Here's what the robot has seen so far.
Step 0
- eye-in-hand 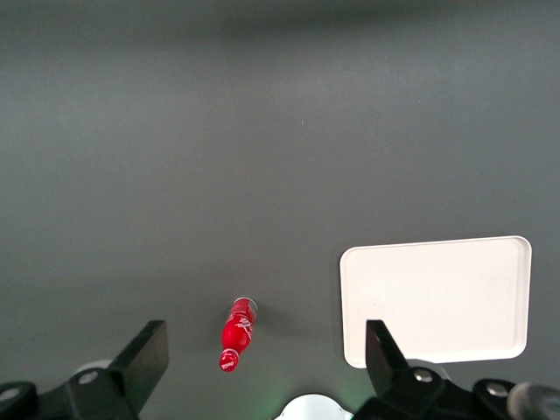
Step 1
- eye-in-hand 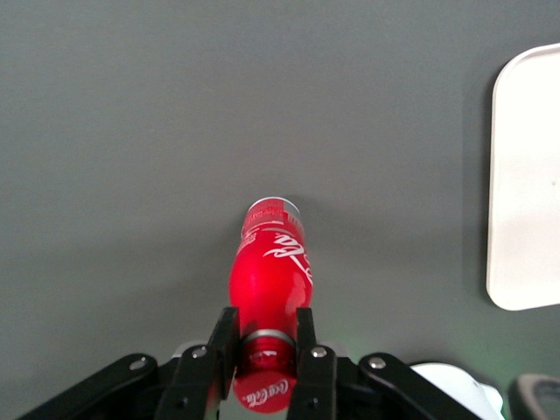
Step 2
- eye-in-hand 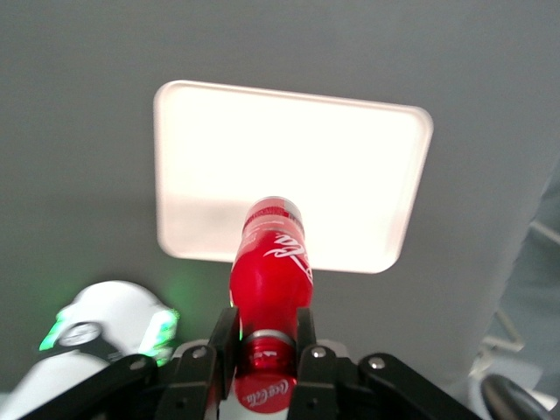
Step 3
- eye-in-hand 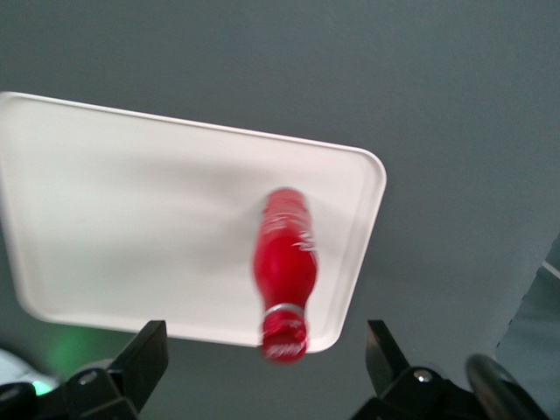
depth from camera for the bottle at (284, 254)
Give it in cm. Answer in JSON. {"value_cm": 22.0}
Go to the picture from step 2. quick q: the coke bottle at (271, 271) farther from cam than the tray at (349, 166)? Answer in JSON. {"value": false}
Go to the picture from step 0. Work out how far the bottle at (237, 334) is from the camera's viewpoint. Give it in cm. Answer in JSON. {"value_cm": 56.9}
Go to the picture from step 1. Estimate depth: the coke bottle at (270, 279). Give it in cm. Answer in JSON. {"value_cm": 18.0}
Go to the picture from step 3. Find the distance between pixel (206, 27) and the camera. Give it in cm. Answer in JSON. {"value_cm": 26.9}
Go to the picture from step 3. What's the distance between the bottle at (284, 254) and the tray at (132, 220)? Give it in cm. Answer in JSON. {"value_cm": 18.8}
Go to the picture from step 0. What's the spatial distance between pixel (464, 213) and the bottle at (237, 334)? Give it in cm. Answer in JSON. {"value_cm": 48.6}
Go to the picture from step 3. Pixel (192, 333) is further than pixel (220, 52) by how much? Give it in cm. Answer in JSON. {"value_cm": 11.5}
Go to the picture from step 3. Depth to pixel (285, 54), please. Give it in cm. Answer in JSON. {"value_cm": 28.0}
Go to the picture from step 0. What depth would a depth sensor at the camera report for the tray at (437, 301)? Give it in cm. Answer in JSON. {"value_cm": 68.8}
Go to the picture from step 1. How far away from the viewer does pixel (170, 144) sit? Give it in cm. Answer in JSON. {"value_cm": 28.4}
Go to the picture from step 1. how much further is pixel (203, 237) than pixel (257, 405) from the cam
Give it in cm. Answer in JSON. {"value_cm": 17.4}
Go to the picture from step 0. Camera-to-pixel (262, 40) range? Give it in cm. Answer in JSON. {"value_cm": 60.3}
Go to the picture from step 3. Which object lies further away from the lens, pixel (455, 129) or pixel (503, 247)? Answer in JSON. {"value": "pixel (503, 247)"}
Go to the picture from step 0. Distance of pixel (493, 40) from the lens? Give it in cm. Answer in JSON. {"value_cm": 60.3}
